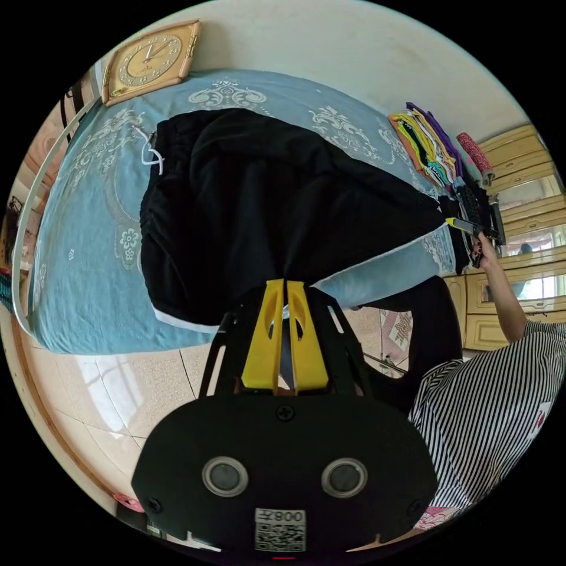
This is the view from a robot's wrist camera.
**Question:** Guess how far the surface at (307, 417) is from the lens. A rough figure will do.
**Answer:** 46 mm.

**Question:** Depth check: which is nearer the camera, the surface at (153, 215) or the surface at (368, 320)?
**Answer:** The surface at (153, 215).

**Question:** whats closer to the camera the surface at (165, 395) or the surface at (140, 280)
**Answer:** The surface at (140, 280).

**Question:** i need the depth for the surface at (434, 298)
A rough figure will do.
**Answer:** 439 mm.

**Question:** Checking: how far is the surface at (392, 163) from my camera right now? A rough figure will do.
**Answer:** 458 mm.

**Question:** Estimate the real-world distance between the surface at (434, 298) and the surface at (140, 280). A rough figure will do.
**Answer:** 795 mm.

